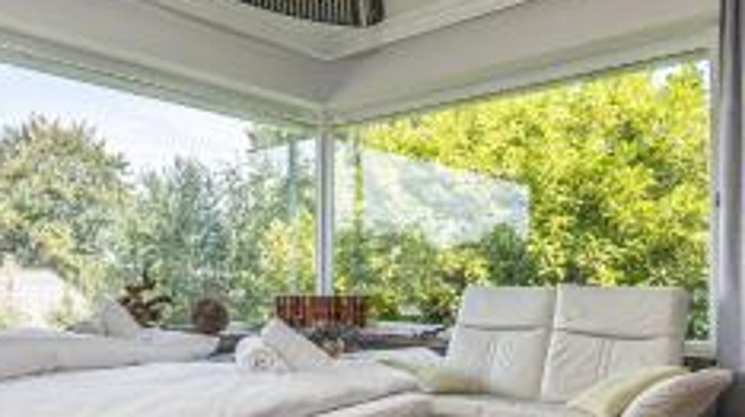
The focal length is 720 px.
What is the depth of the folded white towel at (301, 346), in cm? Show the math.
Endpoints: (268, 320), (330, 365)
Physical size ≈ 24.7 cm
Size in pixels = √((330 − 268)² + (365 − 320)²) = 77 px
Distance from the camera = focal length × physical size / size in pixels = 720 × 24.7 / 77 = 231.0 cm
